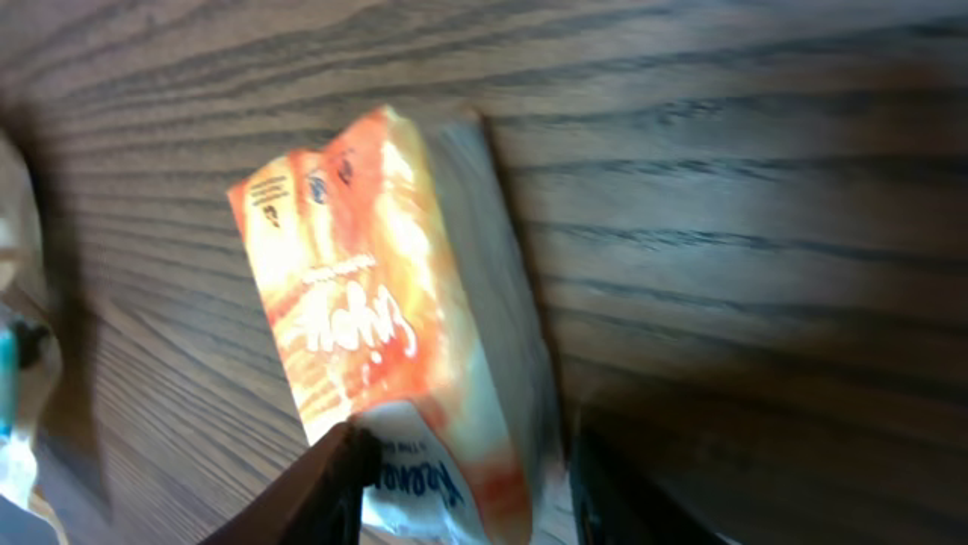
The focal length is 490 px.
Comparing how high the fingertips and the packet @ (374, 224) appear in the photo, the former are lower.
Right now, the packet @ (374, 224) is 2 inches from the gripper tips.
